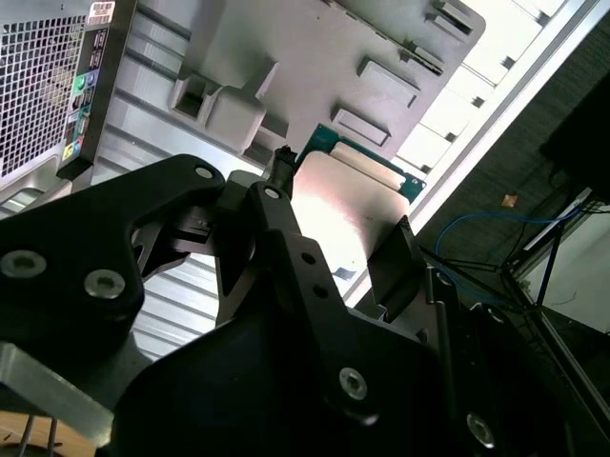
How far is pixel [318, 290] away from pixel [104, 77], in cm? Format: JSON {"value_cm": 34.2}
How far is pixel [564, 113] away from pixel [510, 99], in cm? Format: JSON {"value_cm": 104.3}
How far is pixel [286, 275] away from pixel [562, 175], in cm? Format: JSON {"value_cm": 148.7}
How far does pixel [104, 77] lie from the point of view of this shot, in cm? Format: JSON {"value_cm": 33.5}
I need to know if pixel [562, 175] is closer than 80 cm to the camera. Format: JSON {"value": false}
